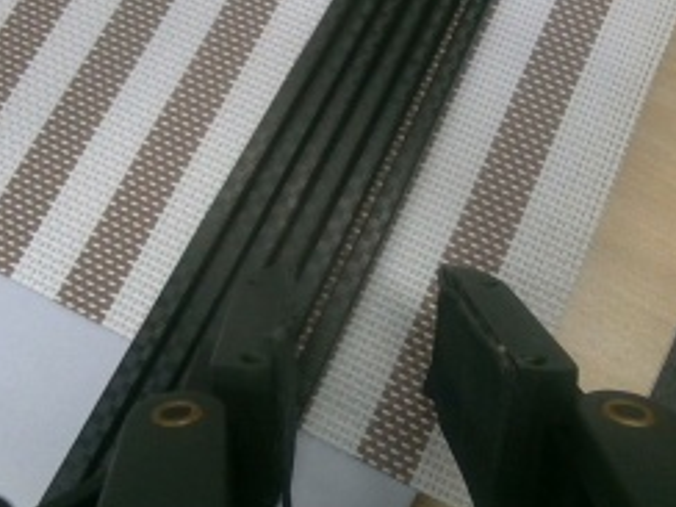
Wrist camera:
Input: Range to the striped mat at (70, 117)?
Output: 13.2 cm.
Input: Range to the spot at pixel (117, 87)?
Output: 13.4 cm.
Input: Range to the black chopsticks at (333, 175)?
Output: 12.6 cm.
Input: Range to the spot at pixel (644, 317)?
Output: 14.1 cm.
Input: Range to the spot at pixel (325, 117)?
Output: 12.9 cm.
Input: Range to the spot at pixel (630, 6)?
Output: 14.1 cm.
